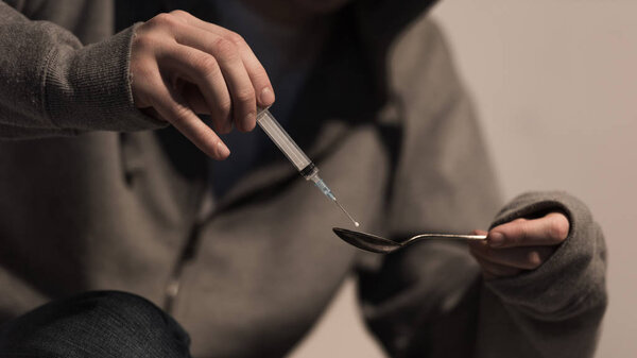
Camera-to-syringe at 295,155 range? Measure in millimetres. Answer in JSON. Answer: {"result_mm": 708}
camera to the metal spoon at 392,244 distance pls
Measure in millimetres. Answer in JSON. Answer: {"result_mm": 709}
